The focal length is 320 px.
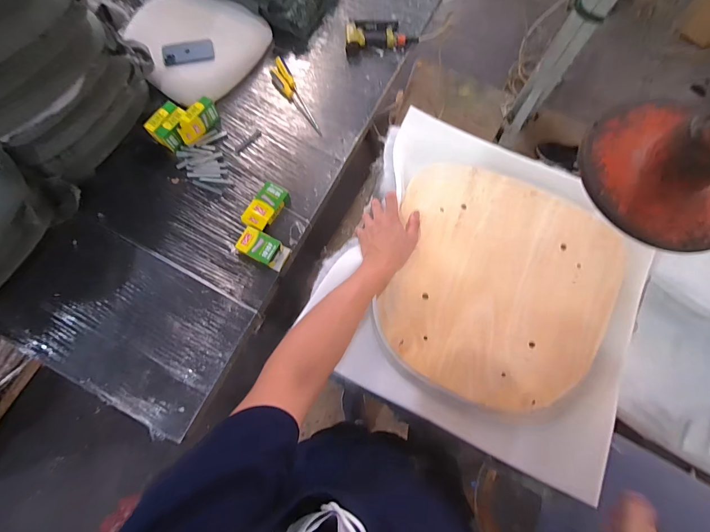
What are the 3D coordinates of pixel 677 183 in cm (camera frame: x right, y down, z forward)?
(25.9, -6.7, 26.0)

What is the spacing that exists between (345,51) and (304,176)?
51.8 cm

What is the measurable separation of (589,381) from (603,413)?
5.2 cm

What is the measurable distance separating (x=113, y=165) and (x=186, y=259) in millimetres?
398

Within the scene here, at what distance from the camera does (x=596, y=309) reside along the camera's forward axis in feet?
1.928

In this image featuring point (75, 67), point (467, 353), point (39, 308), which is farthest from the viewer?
point (39, 308)

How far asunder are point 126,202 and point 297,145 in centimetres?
56.2

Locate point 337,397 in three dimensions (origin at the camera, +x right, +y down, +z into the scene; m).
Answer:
(-0.078, 0.575, 1.416)

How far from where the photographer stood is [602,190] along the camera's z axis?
0.887 ft

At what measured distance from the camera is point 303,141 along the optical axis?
3.426 feet

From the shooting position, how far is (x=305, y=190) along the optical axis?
100.5 centimetres

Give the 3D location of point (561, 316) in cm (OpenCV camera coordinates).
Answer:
(37.3, 9.1, 58.5)

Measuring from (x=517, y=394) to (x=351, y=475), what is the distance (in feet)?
0.994

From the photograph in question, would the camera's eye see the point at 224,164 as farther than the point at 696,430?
No

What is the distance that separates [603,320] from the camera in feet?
1.921

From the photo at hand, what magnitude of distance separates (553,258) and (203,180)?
0.958 metres

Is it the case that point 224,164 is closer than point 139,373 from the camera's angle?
No

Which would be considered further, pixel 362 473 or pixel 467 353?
pixel 467 353

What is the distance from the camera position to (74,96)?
0.804 m

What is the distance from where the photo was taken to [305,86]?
111.7 centimetres

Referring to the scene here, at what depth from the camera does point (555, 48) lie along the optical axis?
1.316 metres

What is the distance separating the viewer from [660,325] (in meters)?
1.355

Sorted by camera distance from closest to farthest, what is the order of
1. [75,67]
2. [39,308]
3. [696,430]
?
1. [75,67]
2. [39,308]
3. [696,430]
